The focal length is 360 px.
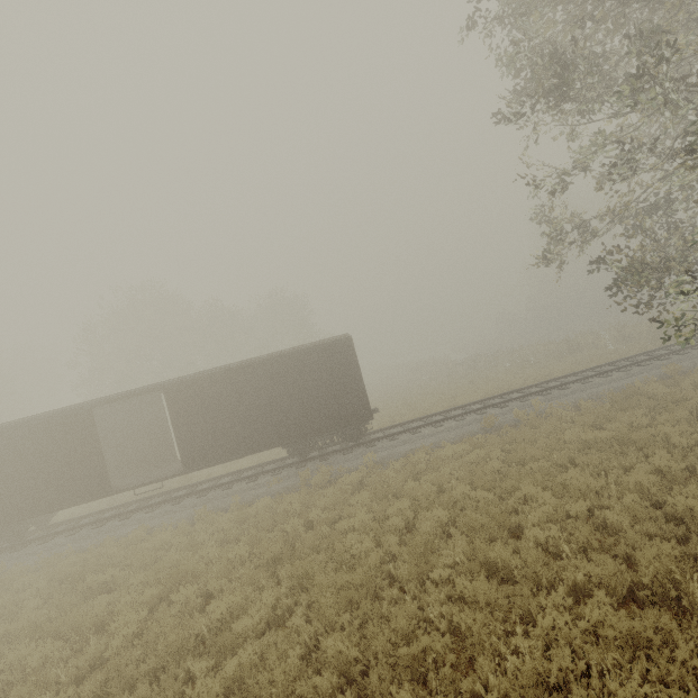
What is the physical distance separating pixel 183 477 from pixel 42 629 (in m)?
10.3

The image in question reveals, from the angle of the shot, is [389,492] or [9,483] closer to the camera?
[389,492]

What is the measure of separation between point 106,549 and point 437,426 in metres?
13.0

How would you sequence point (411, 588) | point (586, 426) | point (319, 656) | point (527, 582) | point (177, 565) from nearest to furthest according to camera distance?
point (319, 656) → point (527, 582) → point (411, 588) → point (177, 565) → point (586, 426)

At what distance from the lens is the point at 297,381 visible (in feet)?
49.0

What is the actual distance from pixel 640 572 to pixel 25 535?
21.9m

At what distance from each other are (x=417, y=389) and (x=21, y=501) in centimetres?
2479

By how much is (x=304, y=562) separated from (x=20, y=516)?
13.4m

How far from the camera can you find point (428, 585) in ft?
20.7

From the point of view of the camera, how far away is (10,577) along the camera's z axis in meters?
11.8

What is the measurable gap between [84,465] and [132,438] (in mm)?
3415

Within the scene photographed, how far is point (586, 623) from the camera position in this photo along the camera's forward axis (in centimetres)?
454

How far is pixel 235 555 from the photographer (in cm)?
954

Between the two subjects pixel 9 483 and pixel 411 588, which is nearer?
pixel 411 588

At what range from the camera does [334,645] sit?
17.2 ft

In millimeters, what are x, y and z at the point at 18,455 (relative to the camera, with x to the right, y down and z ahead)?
(-12722, 4133, 13904)

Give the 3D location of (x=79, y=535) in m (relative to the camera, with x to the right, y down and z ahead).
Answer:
(-10.49, 7.28, 13.99)

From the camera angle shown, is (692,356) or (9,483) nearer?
(9,483)

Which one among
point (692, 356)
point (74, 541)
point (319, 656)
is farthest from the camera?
point (692, 356)

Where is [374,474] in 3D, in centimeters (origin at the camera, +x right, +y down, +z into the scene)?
(91, 446, 1262)

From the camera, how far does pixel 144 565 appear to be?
10.3 meters

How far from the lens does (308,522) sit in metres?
10.6
